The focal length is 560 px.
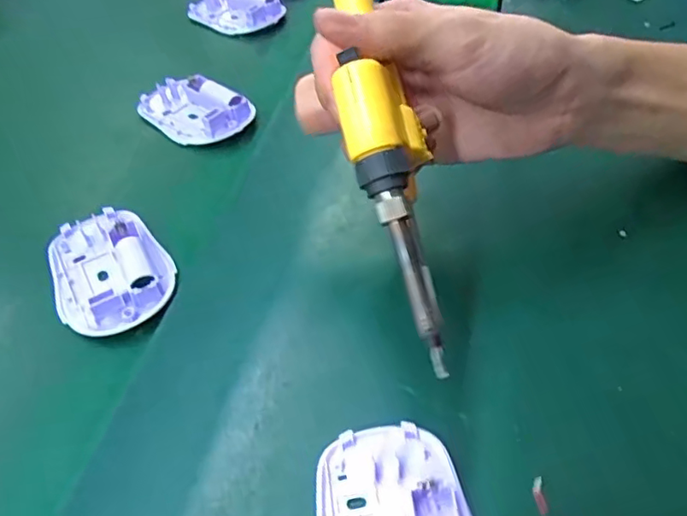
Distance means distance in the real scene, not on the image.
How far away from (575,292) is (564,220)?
5.1cm

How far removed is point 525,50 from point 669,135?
0.110 m

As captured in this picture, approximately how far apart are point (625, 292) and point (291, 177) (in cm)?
20.0

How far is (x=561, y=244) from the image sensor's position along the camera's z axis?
311 millimetres

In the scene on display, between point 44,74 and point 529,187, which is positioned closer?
point 529,187

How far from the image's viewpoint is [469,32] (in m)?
0.222

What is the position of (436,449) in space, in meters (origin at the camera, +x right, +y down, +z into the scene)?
(0.038, 0.079, 0.233)

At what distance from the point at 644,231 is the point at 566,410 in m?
0.124

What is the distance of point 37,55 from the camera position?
0.531 metres

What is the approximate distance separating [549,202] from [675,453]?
14.9 centimetres

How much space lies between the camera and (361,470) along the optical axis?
0.230 meters

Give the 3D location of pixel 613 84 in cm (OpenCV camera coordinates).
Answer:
(12.2, -7.9, 25.5)

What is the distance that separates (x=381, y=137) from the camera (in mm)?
198

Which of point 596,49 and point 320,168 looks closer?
point 596,49

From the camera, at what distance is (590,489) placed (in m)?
0.226

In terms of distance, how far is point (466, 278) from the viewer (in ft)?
0.968

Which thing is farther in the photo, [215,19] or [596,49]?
[215,19]

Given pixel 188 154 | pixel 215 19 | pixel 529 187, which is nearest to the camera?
pixel 529 187

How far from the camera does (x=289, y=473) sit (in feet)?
0.756

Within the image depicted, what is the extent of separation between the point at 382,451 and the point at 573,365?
3.80 inches

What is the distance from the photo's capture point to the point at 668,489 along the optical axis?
223 millimetres

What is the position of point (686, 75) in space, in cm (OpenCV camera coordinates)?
(16.7, -8.9, 27.4)

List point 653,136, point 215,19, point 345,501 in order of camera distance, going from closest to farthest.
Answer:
1. point 345,501
2. point 653,136
3. point 215,19
